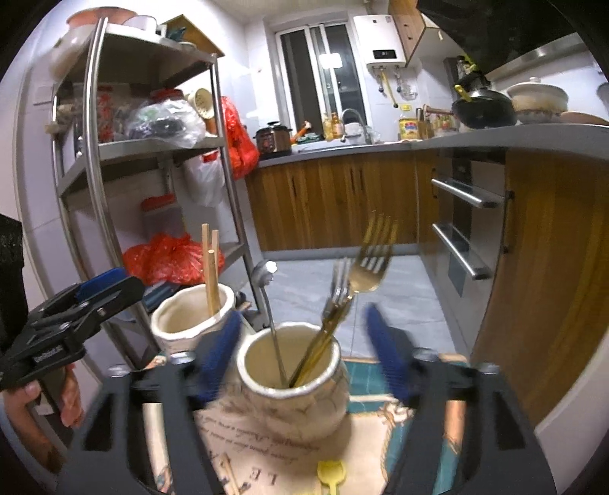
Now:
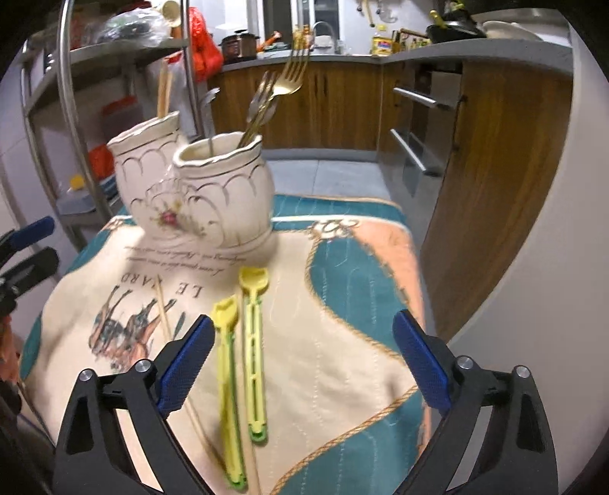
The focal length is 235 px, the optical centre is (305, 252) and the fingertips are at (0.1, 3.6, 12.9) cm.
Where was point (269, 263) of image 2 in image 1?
[344, 451]
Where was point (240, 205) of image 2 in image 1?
[320, 421]
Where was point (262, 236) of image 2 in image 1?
[336, 424]
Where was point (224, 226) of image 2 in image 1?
[303, 435]
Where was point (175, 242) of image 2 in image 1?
[238, 418]
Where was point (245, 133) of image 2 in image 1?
[323, 342]
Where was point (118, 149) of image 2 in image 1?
[168, 347]
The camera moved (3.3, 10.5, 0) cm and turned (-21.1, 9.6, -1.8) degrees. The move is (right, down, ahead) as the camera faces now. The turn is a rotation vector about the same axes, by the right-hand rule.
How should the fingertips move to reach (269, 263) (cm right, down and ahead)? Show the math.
Match in image 1: (344, 451)
Lens distortion: too large to triangulate
Depth by eye ≈ 21.0 cm
Right of the camera = (x − centre x) × depth ÷ focal length = (269 − 305) × 21.0 ÷ 235 = -3.2 cm
Down from the camera = (y − centre y) × depth ÷ focal length = (263 − 252) × 21.0 ÷ 235 = 1.0 cm
From the fingertips = (right, down, depth) − fingertips = (-3.2, 1.0, 21.0) − (0.1, 3.6, 12.9) = (-3.3, -2.6, 8.1) cm
Between the fingers? no
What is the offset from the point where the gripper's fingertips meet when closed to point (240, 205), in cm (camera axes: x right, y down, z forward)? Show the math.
Match in image 1: (320, 421)
Lens distortion: too large to triangulate
Depth by eye ≈ 18.0 cm
Right of the camera ≈ -5.2 cm
Down from the camera ≈ -3.7 cm
From the fingertips = (right, down, depth) − fingertips = (-5.2, -3.7, 18.0) − (0.1, 3.6, 12.9) = (-5.3, -7.3, 5.1) cm
Between the fingers? no
